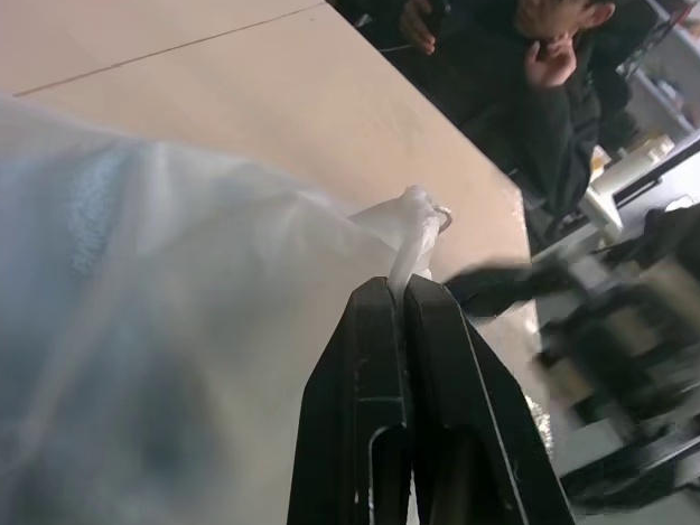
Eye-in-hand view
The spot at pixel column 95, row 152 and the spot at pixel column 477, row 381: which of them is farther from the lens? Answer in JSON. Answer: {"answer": "spot at pixel column 95, row 152"}
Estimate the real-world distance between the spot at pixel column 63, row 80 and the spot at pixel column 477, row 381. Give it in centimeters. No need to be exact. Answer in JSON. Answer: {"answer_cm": 26}
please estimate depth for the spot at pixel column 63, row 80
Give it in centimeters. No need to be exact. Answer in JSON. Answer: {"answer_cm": 22}
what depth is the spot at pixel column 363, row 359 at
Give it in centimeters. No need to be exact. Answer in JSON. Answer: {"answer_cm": 6}
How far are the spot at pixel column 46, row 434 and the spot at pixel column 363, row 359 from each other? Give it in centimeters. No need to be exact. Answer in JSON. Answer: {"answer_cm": 13}
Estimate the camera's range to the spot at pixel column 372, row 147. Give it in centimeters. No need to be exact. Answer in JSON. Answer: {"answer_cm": 41}
